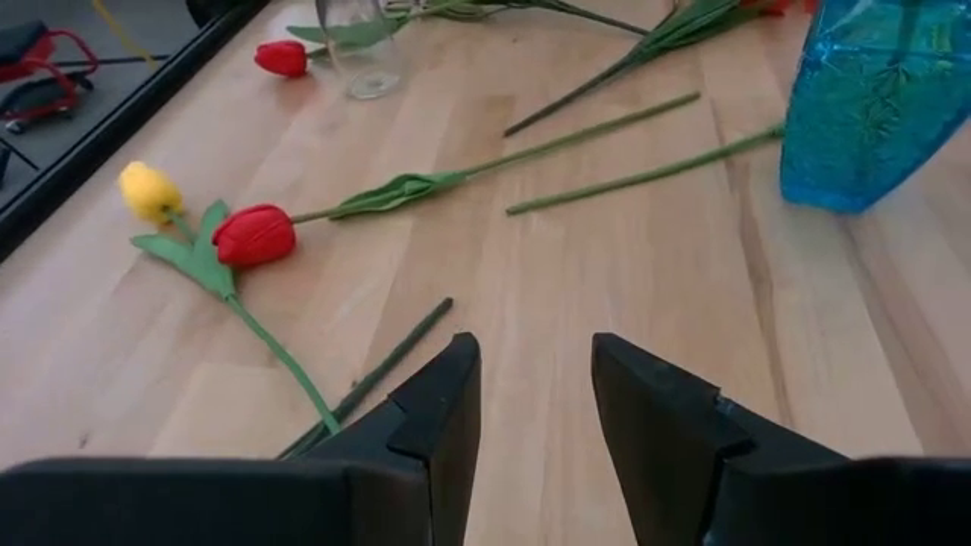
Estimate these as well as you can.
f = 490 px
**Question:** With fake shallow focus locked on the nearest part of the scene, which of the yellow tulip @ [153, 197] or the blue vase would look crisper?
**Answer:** The blue vase

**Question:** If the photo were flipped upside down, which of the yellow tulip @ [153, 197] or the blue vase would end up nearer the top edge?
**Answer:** The yellow tulip

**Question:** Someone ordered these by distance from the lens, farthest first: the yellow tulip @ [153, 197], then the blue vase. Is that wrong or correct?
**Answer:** Correct

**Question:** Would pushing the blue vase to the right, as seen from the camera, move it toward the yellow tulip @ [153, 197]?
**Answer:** No

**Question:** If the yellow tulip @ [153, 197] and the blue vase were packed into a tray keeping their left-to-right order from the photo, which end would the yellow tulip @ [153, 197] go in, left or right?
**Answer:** Left

